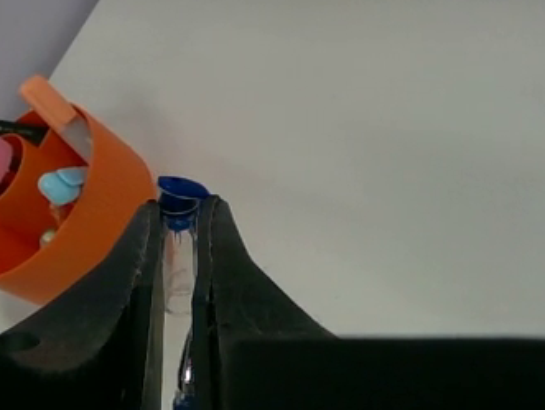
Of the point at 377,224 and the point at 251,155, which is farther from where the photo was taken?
the point at 251,155

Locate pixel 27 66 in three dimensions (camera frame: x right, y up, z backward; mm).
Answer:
(-275, 154, -697)

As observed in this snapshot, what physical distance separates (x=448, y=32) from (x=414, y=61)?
3.1 cm

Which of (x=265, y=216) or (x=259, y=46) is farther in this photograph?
(x=259, y=46)

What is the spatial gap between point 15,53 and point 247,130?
1.084 feet

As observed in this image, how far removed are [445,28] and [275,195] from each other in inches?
6.62

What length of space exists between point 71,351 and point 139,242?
47 millimetres

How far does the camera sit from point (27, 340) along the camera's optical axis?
0.074 m

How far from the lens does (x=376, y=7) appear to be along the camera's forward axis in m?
0.503

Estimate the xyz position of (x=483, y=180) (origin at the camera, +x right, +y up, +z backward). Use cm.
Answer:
(12.5, 1.6, -40.2)

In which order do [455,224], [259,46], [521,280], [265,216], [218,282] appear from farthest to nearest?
[259,46] > [265,216] > [455,224] > [521,280] > [218,282]

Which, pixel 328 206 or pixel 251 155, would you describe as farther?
pixel 251 155

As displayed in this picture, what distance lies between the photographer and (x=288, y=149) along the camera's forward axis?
1.592ft

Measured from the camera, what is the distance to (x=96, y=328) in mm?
79

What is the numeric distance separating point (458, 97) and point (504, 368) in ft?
1.380

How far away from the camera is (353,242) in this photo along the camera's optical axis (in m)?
0.426

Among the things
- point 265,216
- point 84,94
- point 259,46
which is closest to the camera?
point 265,216

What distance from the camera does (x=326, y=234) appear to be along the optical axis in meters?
0.438

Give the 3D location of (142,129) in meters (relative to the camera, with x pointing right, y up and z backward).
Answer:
(-0.118, 0.068, -0.578)

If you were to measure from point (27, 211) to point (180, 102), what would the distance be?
7.04 inches

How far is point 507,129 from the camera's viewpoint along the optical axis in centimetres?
40.7

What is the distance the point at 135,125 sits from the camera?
0.586 m

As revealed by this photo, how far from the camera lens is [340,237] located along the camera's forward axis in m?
0.433
